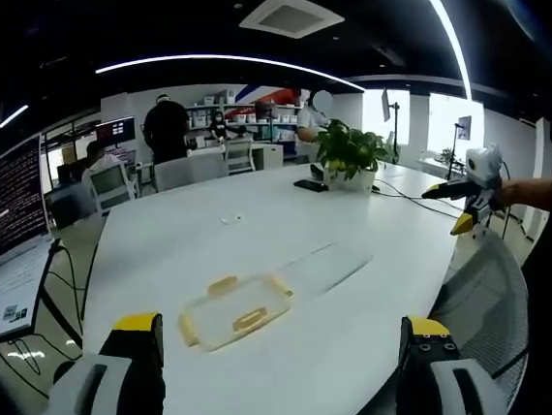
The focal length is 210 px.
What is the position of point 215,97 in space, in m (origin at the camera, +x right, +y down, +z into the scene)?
(-1.831, -3.330, 5.364)

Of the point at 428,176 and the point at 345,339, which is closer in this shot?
the point at 345,339

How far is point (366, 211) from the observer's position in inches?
27.36

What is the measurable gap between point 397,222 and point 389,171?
1048 mm

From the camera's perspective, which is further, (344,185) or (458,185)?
(344,185)

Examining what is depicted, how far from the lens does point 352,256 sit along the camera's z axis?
45.2cm

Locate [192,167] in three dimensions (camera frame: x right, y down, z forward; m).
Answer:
(-0.504, -0.248, 1.152)

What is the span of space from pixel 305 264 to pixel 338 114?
7.321m

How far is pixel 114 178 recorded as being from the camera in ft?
5.530

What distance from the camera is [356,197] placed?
849mm

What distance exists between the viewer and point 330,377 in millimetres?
192

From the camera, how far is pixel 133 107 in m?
4.069

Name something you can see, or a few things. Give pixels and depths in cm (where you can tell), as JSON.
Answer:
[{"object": "potted plant", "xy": [350, 150], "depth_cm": 83.8}, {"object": "white table", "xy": [266, 226], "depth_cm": 60.4}, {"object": "clear container lid", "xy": [236, 311]}]

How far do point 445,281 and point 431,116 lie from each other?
231.48 inches

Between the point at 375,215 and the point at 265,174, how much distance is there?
0.762 m

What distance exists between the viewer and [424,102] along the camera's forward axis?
4.008 m

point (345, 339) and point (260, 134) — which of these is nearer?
point (345, 339)

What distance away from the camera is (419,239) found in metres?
0.503
